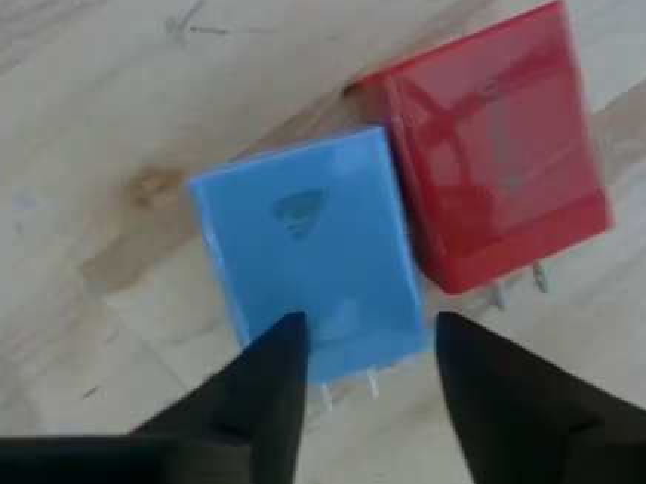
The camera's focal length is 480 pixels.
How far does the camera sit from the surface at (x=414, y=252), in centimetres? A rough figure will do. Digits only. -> 12
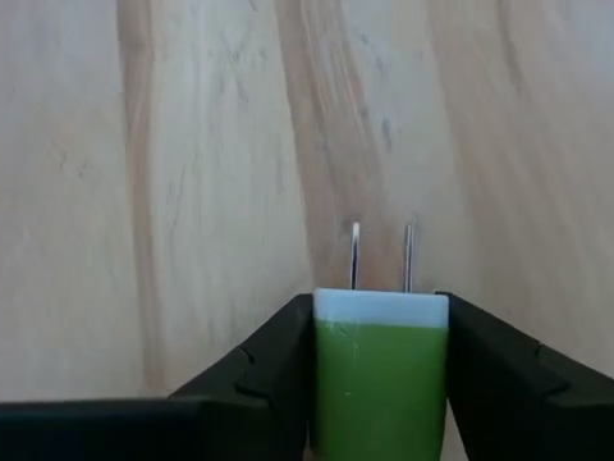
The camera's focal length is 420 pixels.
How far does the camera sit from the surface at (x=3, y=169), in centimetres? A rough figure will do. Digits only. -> 12
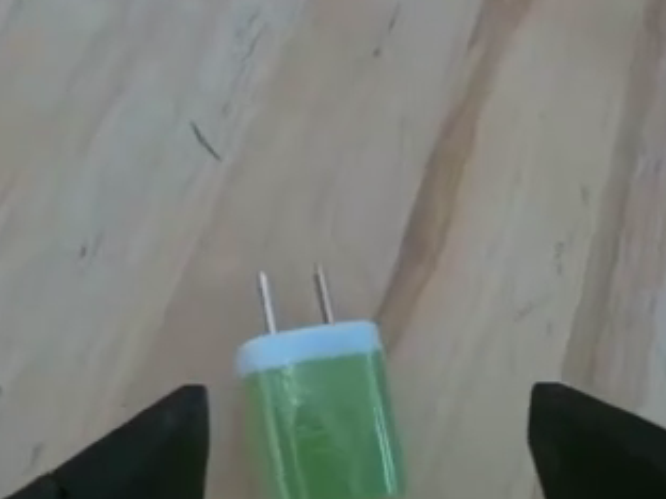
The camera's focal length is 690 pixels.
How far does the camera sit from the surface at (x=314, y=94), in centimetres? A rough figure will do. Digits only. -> 18
